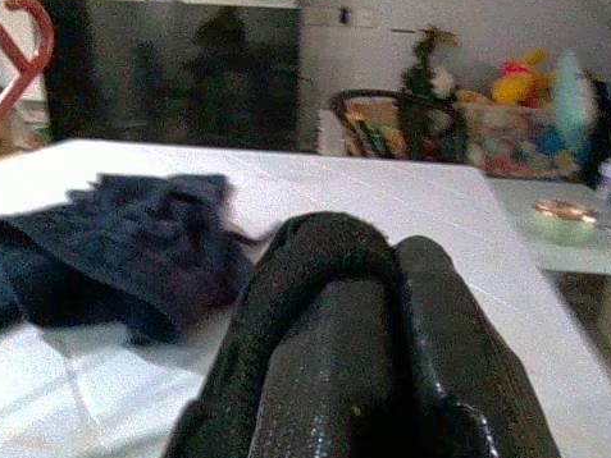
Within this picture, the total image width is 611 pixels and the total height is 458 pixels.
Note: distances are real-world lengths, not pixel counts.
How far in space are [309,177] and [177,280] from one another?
0.50m

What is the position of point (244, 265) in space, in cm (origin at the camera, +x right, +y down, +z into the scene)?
(-4.5, 2.7, 38.3)

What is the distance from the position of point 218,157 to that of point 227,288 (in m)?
0.58

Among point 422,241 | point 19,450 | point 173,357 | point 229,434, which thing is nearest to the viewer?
point 229,434

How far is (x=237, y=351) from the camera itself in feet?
0.25

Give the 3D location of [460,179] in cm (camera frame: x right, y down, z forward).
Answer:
(25.5, -8.1, 84.9)

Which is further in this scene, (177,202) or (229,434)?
(177,202)

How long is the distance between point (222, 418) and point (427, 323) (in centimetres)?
3.1

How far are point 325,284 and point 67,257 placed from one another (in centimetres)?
29.4

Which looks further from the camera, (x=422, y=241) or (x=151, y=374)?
(x=151, y=374)

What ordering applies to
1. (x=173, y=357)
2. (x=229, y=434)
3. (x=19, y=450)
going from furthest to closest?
(x=173, y=357) > (x=19, y=450) > (x=229, y=434)

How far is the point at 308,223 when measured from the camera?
0.09 metres

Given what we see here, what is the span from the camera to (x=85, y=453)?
263mm

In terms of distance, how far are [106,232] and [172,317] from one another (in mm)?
82

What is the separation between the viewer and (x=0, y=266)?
0.34 m

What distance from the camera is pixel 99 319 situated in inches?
13.78

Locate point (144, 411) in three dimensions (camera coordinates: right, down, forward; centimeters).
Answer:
(-9.0, 10.3, 29.3)

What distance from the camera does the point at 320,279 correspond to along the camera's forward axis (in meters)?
0.08

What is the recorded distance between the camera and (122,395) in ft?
1.00

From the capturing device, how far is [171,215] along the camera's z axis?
1.303ft

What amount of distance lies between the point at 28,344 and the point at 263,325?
1.090ft

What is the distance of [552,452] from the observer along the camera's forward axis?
0.07 m
